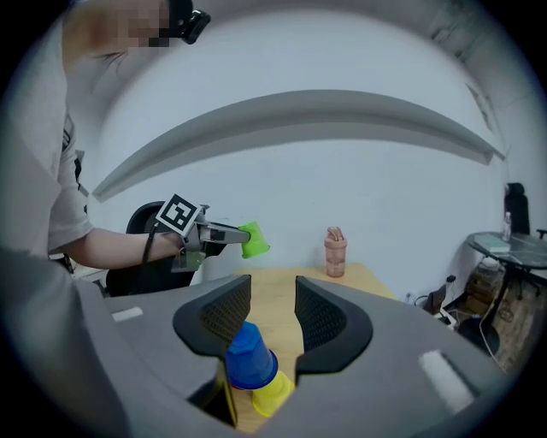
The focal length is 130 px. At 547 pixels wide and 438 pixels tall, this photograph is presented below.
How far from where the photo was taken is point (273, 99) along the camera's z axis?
0.435 m

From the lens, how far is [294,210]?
0.585m

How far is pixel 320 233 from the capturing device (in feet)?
1.874

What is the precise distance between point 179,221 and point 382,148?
33.60 inches

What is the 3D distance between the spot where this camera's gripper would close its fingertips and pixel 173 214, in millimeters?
199

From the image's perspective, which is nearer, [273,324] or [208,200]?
[273,324]

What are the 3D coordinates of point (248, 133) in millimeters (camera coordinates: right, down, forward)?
(-135, -426, 596)

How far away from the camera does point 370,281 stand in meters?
0.362

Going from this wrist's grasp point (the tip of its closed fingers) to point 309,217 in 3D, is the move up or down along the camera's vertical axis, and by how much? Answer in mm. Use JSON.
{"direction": "up", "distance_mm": 42}

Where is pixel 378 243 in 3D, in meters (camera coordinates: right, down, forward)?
(0.512, 0.139, 0.528)

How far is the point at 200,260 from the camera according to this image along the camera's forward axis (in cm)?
23.4

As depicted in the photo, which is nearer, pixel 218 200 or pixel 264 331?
pixel 264 331

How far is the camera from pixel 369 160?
51.6 cm

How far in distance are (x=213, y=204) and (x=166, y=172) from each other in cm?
46.8

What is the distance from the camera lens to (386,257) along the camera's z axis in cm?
52.1

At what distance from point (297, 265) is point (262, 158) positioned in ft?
1.782

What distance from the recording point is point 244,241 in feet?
0.911

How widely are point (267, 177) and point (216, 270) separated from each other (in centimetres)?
57.3

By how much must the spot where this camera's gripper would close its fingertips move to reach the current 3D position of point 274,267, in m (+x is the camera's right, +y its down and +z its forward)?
(0.009, 0.204, 0.504)

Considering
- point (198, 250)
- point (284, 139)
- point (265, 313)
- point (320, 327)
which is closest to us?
point (320, 327)

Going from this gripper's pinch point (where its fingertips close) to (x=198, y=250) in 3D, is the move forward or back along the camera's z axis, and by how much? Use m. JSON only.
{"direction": "forward", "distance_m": 0.117}

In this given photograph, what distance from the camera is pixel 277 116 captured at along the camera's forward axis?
56.2cm

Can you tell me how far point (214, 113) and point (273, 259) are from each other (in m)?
0.746

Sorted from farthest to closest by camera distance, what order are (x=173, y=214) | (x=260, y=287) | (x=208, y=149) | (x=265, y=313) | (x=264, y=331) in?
(x=208, y=149)
(x=260, y=287)
(x=265, y=313)
(x=264, y=331)
(x=173, y=214)

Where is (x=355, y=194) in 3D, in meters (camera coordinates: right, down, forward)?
(0.379, -0.096, 0.537)

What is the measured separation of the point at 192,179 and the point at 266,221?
0.497 m

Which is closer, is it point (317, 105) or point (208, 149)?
point (317, 105)
